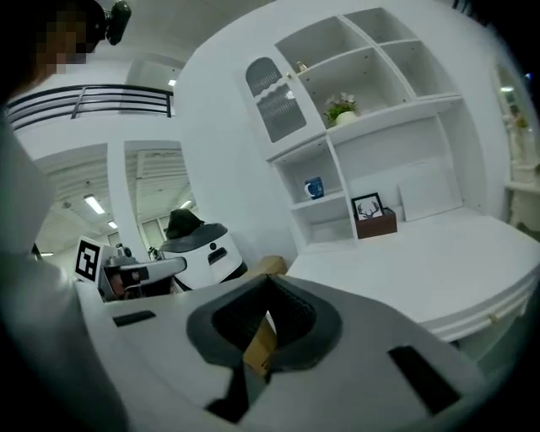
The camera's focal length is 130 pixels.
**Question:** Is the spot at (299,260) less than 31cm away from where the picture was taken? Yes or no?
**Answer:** No.

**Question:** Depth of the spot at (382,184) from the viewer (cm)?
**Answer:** 54.8cm.

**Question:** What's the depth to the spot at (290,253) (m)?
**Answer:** 0.948m.

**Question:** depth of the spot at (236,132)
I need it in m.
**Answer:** 0.934m.

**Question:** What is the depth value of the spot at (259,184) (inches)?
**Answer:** 37.3in.

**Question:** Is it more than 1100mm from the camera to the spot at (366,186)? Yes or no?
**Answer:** No.

